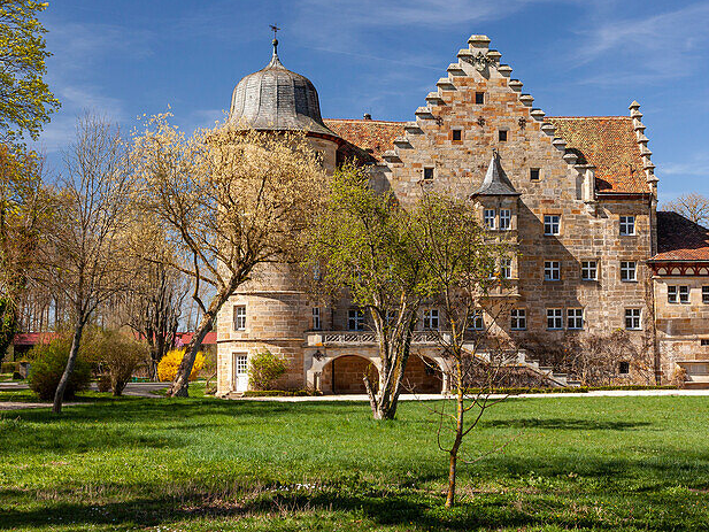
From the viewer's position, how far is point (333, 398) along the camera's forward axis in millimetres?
35712

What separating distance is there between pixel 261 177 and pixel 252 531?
2488 centimetres

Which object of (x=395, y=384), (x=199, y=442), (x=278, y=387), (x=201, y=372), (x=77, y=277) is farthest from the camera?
(x=201, y=372)

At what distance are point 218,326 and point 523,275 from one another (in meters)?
15.8

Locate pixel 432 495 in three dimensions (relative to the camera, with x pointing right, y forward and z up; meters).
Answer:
(1.02, 10.88, -2.97)

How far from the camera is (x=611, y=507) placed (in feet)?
32.8

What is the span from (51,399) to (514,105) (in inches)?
1051

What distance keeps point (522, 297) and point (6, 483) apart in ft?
112

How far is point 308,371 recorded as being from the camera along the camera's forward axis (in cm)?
4004

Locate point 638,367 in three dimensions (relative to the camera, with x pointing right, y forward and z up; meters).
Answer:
(14.72, 42.94, -5.24)

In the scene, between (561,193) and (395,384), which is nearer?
(395,384)

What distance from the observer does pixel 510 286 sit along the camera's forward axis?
41127mm

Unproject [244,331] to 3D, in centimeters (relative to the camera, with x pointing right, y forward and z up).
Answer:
(-523, 4068, -313)

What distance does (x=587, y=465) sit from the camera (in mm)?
13457

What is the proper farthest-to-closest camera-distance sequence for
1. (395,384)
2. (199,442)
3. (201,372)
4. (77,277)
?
(201,372) > (77,277) > (395,384) > (199,442)

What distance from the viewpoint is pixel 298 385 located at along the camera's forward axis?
4058cm

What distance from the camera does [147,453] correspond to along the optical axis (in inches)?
605

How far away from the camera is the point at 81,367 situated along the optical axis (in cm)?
3588

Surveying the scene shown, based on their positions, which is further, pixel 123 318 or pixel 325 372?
pixel 123 318

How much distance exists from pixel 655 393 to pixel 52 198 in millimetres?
25466

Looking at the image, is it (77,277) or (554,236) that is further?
(554,236)

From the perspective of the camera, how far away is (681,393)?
3595 cm

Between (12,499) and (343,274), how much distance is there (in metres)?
13.7
